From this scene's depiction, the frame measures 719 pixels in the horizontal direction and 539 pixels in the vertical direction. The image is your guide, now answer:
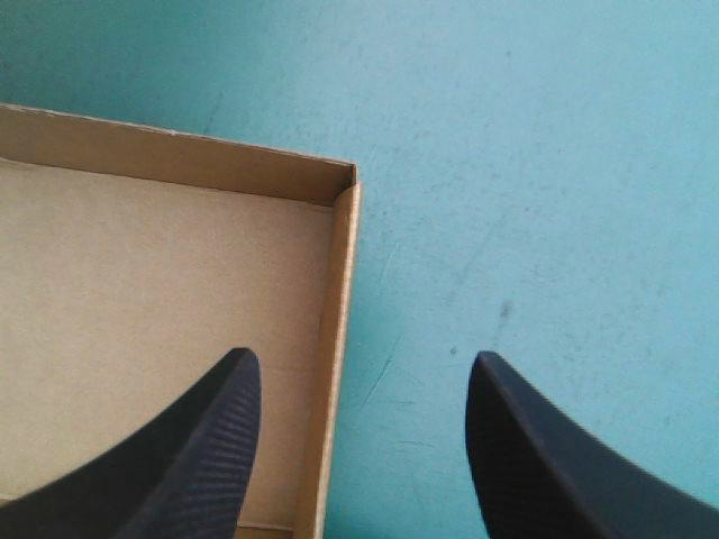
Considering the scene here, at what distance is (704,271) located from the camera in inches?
12.48

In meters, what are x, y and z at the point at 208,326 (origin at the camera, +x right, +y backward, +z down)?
(-0.080, -0.298, 0.044)

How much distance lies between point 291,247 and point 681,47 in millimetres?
247

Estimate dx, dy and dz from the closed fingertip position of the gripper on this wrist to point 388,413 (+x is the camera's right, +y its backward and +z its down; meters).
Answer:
(0.015, -0.182, 0.061)

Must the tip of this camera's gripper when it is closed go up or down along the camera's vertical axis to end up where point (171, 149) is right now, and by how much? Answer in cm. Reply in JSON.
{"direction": "up", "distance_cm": 7.3}

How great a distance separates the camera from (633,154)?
1.034 feet

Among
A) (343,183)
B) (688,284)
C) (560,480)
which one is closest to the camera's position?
(560,480)

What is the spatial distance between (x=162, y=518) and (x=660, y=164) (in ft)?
1.069

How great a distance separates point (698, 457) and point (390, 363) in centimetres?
18.2

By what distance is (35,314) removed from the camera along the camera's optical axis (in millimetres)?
292

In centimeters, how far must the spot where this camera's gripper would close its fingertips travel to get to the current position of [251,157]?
14.6

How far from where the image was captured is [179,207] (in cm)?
29.7

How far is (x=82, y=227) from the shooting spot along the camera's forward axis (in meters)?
0.294

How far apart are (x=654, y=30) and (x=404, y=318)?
21.5 cm

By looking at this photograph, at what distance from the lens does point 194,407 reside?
92mm

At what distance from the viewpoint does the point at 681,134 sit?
0.317m

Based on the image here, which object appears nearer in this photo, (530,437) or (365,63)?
(530,437)

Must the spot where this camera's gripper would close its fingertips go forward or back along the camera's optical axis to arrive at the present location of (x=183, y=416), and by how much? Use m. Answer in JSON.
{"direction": "back", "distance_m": 0.033}

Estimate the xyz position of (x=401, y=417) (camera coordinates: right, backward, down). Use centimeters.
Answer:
(2.4, -30.5, 9.5)

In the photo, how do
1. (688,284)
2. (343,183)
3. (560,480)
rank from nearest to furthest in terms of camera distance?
(560,480)
(343,183)
(688,284)

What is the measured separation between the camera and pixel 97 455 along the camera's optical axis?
289 millimetres

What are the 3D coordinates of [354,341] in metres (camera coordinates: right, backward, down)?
(-0.002, -0.304, 0.054)

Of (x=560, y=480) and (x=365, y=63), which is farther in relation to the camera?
(x=365, y=63)

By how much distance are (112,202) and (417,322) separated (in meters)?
0.175

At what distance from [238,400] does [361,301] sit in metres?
0.205

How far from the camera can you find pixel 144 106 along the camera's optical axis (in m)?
0.299
